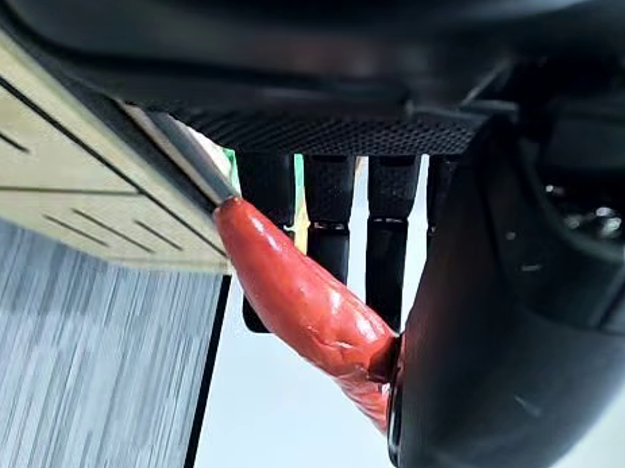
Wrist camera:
point column 560, row 274 depth: 4.3cm
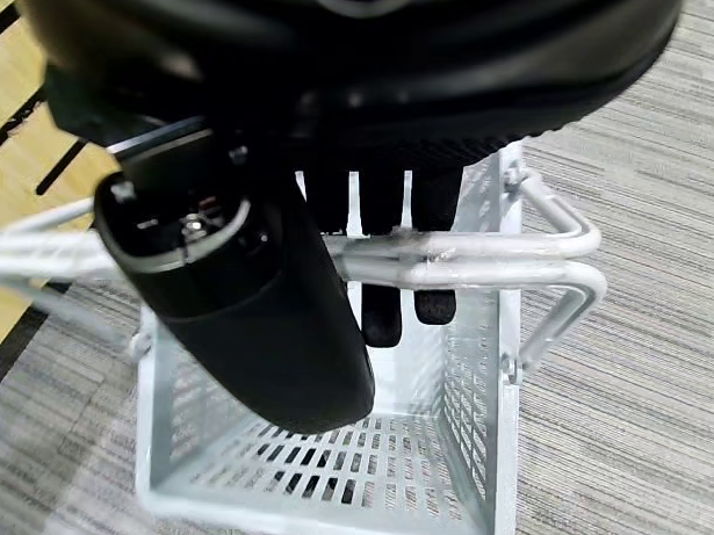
point column 424, row 455 depth: 30.9cm
